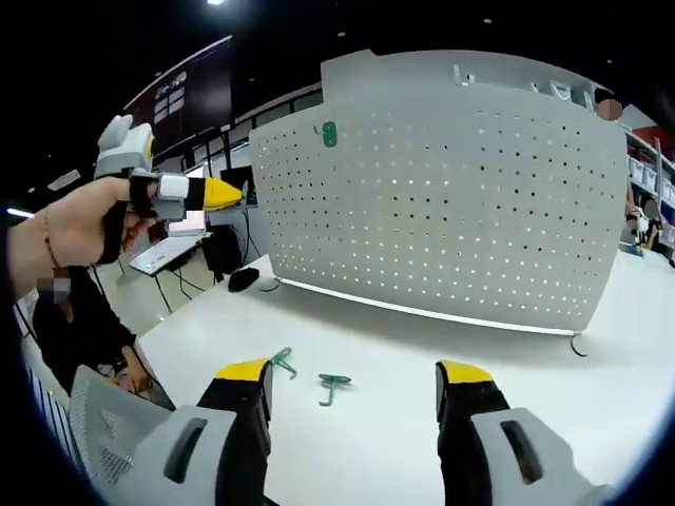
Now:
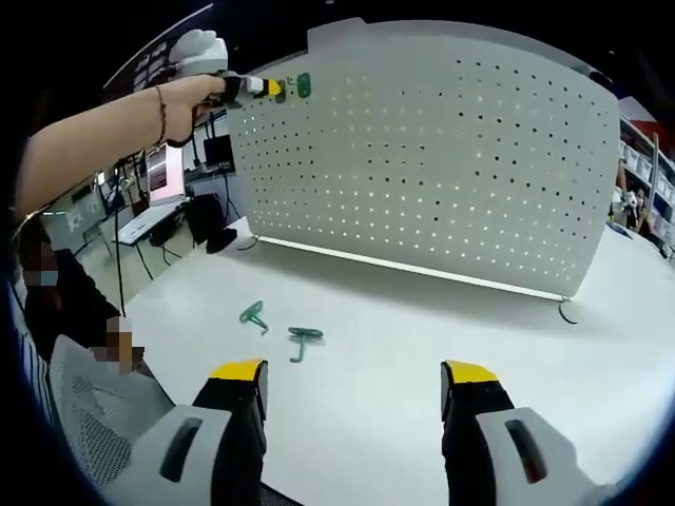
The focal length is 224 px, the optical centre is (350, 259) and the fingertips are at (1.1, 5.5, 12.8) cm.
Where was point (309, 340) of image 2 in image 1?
[338, 386]
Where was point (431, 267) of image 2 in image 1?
[451, 313]
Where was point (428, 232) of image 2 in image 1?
[449, 281]
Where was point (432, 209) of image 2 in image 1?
[454, 259]
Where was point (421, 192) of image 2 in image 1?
[442, 243]
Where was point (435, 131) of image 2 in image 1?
[455, 184]
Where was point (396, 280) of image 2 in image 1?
[418, 326]
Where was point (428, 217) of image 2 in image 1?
[449, 267]
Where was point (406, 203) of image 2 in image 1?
[428, 254]
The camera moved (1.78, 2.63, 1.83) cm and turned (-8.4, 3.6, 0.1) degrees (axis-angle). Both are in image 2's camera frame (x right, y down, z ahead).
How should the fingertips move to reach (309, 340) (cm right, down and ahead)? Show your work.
In image 1: (338, 386)
Lens distortion: too large to triangulate
Depth by eye ≈ 26.8 cm
Right of the camera ≈ -5.3 cm
Down from the camera ≈ 10.4 cm
Offset = (right, down, depth) - fingertips = (-5.3, 10.4, 26.8) - (1.1, 5.5, 12.8) = (-6.4, 4.9, 14.0) cm
If I closed now, would that point be between the fingertips? no
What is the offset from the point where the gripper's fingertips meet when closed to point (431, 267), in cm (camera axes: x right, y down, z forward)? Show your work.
In image 1: (451, 313)
Lens distortion: too large to triangulate
Depth by eye ≈ 35.5 cm
Right of the camera ≈ 13.5 cm
Down from the camera ≈ 1.4 cm
Offset = (right, down, depth) - fingertips = (13.5, 1.4, 35.5) - (1.1, 5.5, 12.8) = (12.4, -4.1, 22.7) cm
If I closed now, would that point be between the fingertips? no
